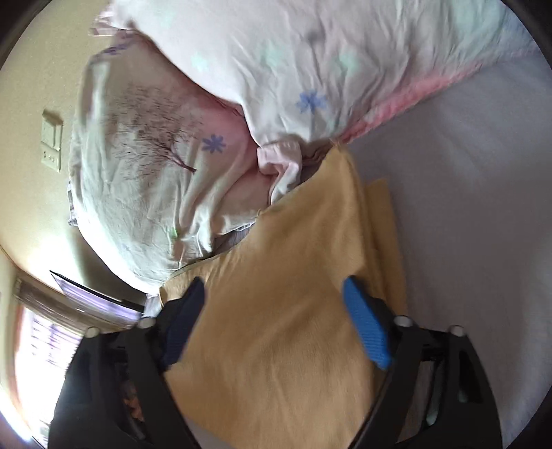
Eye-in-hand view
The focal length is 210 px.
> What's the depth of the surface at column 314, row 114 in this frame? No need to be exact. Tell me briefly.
The depth is 161 mm.
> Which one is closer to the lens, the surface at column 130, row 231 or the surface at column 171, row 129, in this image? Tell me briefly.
The surface at column 171, row 129 sits closer.
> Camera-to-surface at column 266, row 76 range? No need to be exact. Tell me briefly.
Roughly 133 mm.
